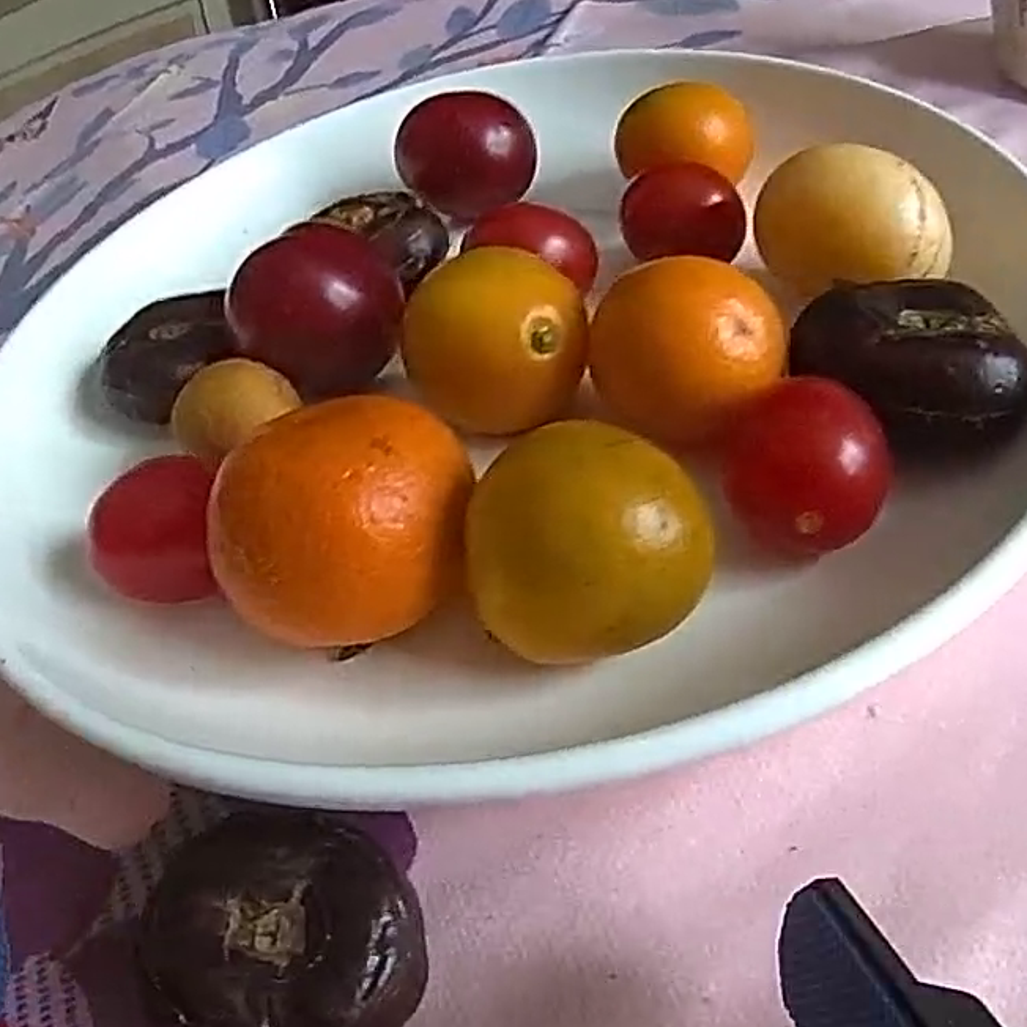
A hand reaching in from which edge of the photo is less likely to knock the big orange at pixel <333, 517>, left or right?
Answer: right
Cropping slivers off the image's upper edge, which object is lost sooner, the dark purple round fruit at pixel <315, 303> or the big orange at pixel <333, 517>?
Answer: the dark purple round fruit
